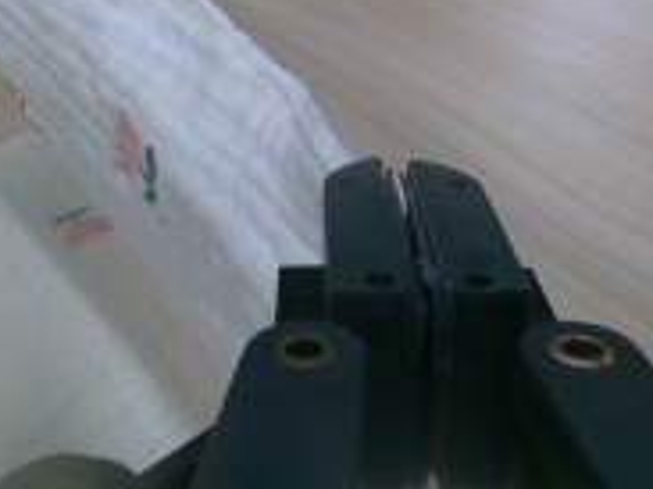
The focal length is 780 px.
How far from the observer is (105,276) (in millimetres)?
276

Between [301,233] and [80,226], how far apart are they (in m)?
0.188

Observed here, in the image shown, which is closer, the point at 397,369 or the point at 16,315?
the point at 397,369

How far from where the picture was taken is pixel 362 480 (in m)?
0.061

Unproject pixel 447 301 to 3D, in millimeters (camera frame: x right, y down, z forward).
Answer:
(12, 6, 79)

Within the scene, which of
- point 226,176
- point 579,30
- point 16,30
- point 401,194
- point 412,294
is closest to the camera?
point 412,294

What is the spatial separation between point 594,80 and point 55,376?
223 millimetres

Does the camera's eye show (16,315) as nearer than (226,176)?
No

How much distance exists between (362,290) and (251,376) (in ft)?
0.054

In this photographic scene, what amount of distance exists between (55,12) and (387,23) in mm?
186

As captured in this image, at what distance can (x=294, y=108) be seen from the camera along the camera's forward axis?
146 millimetres

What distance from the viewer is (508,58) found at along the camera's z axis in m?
0.315

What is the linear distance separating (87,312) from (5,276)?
0.136ft

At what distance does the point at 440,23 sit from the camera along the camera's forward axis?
0.338m

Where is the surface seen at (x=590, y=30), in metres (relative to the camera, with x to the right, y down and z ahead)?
(0.111, -0.090, 0.318)

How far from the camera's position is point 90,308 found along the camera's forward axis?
0.268 m

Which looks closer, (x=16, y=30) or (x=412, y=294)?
(x=412, y=294)

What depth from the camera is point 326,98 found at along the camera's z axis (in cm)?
31.9

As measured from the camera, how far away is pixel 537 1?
13.25 inches

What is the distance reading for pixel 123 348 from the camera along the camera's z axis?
25.5cm

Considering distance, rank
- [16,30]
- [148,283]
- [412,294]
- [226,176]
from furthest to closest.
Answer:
1. [148,283]
2. [16,30]
3. [226,176]
4. [412,294]

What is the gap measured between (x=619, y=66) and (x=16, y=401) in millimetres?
250

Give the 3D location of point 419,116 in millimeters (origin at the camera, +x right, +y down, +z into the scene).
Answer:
(36, -51, 302)
